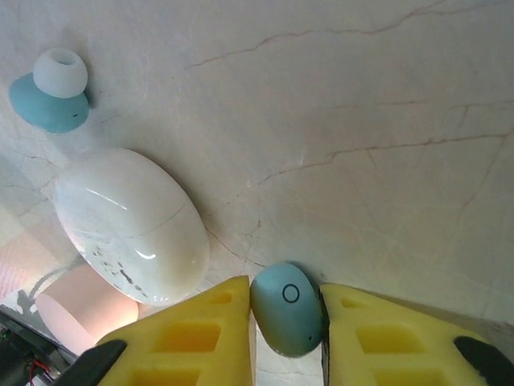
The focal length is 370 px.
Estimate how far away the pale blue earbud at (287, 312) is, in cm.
8.0
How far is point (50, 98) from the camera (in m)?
0.092
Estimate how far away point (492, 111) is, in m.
0.051
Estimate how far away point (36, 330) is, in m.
0.403
